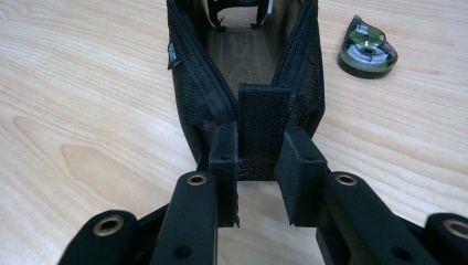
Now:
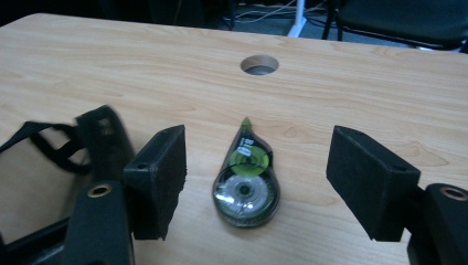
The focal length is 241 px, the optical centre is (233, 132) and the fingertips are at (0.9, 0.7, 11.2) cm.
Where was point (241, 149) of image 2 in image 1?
[358, 30]
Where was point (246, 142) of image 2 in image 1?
[362, 27]
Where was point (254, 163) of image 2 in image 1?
[372, 37]
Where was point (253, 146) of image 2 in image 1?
[368, 29]
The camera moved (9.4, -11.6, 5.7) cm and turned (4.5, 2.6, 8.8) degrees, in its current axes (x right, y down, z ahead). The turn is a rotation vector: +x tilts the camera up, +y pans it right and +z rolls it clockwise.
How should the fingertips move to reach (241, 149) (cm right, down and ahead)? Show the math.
In image 1: (358, 30)
Lens distortion: small
Without the rotation = (358, 30) rotated by (-4.5, -2.6, -8.8) degrees = (326, 37)
Disparity in y = 37 − 149 = -112 px
Pixels from centre = 37 − 132 = -95 px
Depth = (focal length × move down − pixels from centre × move ahead) ÷ disparity = (241 × (-11.6) − (-95) × 5.7) ÷ (-112) = (-2795.6 − (-541.5)) ÷ (-112) = -2254.1 ÷ (-112) = 20.1 cm
Right of the camera = (x − centre x) × depth ÷ focal length = (241 − 233) × 20.1 ÷ 241 = 0.7 cm
Down from the camera = (y − centre y) × depth ÷ focal length = (149 − 132) × 20.1 ÷ 241 = 1.4 cm
Offset = (right, down, depth) − fingertips = (0.7, 1.4, 20.1) − (0.9, 0.7, 11.2) = (-0.2, 0.7, 8.9) cm
Between the fingers? no
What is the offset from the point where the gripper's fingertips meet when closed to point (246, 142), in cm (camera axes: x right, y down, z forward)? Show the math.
In image 1: (362, 27)
Lens distortion: small
Without the rotation = (362, 27) rotated by (-4.5, -2.6, -8.8) degrees = (329, 34)
Disparity in y = 34 − 142 = -108 px
Pixels from centre = 34 − 132 = -98 px
Depth = (focal length × move down − pixels from centre × move ahead) ÷ disparity = (241 × (-11.6) − (-98) × 5.7) ÷ (-108) = (-2795.6 − (-558.6)) ÷ (-108) = -2237 ÷ (-108) = 20.7 cm
Right of the camera = (x − centre x) × depth ÷ focal length = (246 − 233) × 20.7 ÷ 241 = 1.1 cm
Down from the camera = (y − centre y) × depth ÷ focal length = (142 − 132) × 20.7 ÷ 241 = 0.9 cm
Offset = (right, down, depth) − fingertips = (1.1, 0.9, 20.7) − (0.9, 0.7, 11.2) = (0.2, 0.2, 9.5) cm
Between the fingers? no
